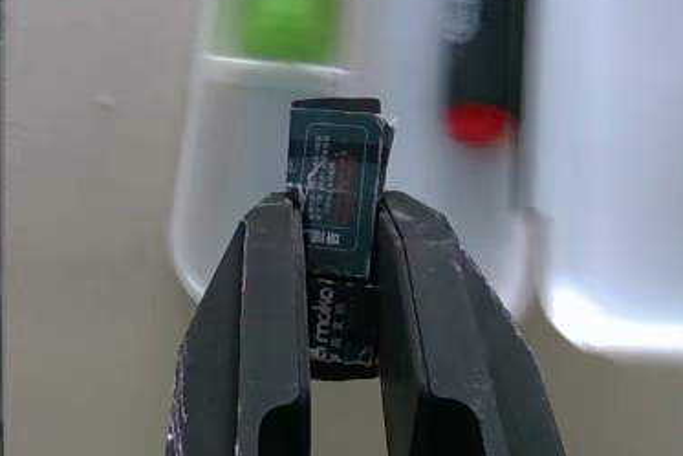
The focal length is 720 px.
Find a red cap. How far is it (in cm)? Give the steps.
Location: (477, 123)
Endpoints: (447, 125), (511, 125)
Size in the image = 511 - 447 = 64 px
Physical size ≈ 1.6 cm
Depth = focal length * physical size / size in the image = 720 * 1.6 / 64 = 18.0 cm
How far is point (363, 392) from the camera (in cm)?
17.7
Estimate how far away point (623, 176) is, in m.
0.16
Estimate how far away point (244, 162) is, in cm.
18.9
